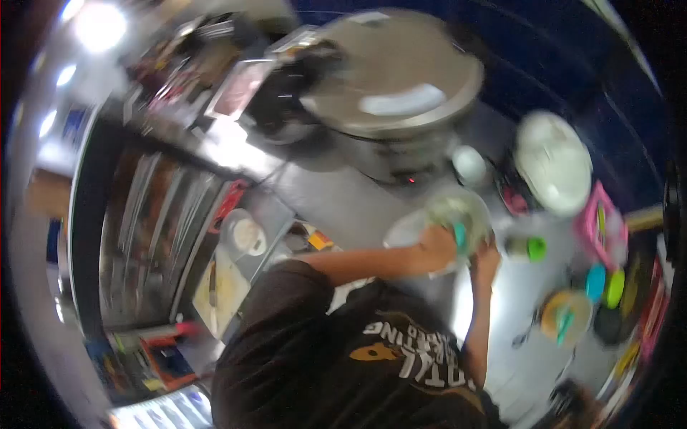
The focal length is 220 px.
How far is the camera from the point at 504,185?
0.485 meters

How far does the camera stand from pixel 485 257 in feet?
1.285

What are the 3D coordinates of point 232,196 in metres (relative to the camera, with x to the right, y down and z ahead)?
(-0.413, -0.063, 0.739)

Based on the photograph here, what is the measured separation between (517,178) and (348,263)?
0.431 metres

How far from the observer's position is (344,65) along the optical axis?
1.198 ft

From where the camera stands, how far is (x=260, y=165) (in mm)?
800

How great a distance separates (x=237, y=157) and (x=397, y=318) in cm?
80.9

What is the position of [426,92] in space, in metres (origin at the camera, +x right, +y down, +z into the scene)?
(0.129, -0.191, 0.293)

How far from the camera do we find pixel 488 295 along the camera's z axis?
14.58 inches

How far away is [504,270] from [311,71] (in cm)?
72.8

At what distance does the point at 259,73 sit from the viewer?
76.1 centimetres

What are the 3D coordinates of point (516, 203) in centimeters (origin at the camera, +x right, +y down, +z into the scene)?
(45.6, -2.5, 45.4)

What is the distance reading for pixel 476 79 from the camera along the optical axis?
0.288 meters

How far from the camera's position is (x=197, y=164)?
63.6cm

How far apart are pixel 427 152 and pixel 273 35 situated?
1169 millimetres

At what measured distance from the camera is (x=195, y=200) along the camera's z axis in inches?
26.33
